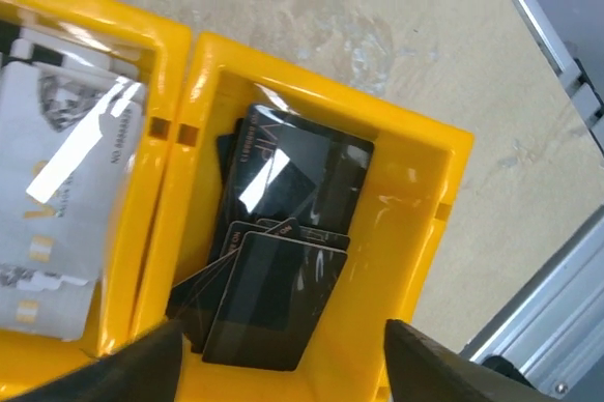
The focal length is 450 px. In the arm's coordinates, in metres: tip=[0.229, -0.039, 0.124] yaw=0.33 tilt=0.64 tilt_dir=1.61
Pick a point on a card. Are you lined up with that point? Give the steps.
Card: at (286, 271)
Spot straight below the gripper: (250, 272)
Error right in the picture ≈ 0.019 m
Error up in the picture ≈ -0.001 m
Picture right, in the arm's axes = (cos(yaw), sin(yaw)) = (cos(0.33), sin(0.33)) = (0.946, 0.324)
Picture up, in the arm's axes = (-sin(yaw), cos(yaw)) = (-0.324, 0.946)
Move = error right × picture right + error up × picture up = 0.019 × (0.946, 0.324) + (-0.001) × (-0.324, 0.946) = (0.018, 0.005) m
Goal = tip + move = (0.229, -0.039) + (0.018, 0.005) = (0.247, -0.034) m
Distance to move = √(0.018² + 0.005²) = 0.019 m
Lined up (within 0.02 m)? 0.019 < 0.02, so yes
